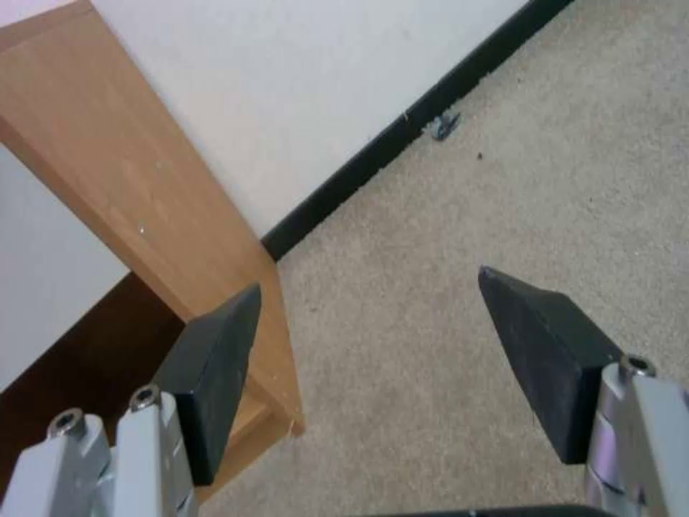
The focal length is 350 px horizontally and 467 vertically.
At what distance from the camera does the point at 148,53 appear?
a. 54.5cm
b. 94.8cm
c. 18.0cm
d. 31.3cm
a
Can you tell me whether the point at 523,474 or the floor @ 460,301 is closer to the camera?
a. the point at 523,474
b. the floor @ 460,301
a
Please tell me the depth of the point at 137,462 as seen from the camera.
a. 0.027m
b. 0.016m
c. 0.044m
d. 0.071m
d
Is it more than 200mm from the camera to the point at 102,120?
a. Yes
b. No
a
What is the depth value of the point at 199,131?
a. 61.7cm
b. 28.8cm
a
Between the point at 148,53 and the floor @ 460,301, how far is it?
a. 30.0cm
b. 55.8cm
b
